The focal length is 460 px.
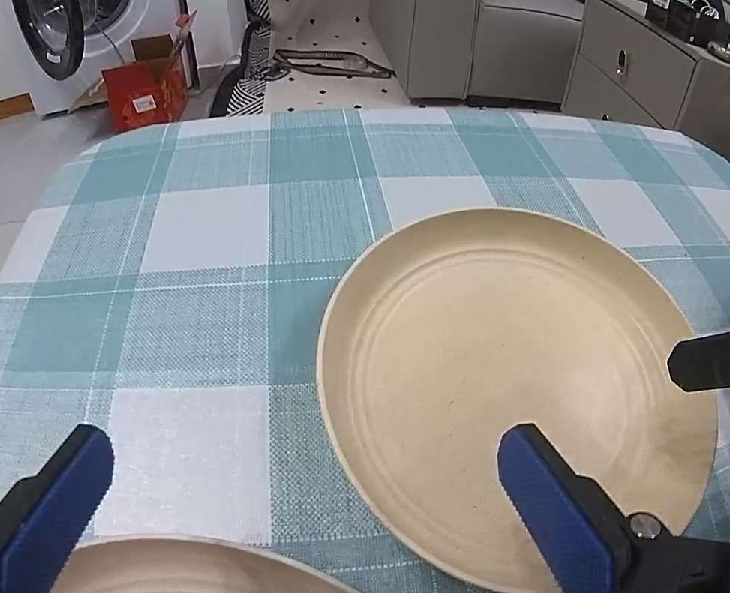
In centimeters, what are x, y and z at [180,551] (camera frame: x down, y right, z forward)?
(8.9, -6.1, 13.2)

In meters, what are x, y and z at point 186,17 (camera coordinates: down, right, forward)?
(-0.790, -0.477, 1.049)

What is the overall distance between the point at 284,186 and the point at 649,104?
34.06 inches

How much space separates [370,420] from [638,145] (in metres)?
0.386

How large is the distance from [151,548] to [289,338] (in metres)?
0.119

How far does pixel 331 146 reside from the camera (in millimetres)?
330

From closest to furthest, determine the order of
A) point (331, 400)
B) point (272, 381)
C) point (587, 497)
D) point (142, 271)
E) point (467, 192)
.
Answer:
1. point (587, 497)
2. point (331, 400)
3. point (272, 381)
4. point (142, 271)
5. point (467, 192)

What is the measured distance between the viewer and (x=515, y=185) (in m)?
0.314

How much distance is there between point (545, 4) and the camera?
3.693ft

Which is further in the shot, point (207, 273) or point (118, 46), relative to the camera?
point (118, 46)

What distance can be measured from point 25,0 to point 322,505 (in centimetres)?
156.9

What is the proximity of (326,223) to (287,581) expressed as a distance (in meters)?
0.200

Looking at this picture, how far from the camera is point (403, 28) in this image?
46.60 inches

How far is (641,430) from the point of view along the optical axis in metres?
0.191

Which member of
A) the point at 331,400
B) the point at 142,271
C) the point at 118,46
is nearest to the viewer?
the point at 331,400

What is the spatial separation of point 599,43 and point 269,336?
3.564ft

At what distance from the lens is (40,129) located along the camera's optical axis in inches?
48.10

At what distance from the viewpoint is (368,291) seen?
0.718 feet

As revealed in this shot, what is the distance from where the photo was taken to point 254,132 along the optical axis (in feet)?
1.120

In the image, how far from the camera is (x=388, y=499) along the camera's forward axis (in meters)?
0.161

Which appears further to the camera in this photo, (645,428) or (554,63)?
(554,63)

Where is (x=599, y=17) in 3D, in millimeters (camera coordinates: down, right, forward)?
(-643, 577, 835)

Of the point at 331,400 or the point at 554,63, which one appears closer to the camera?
the point at 331,400
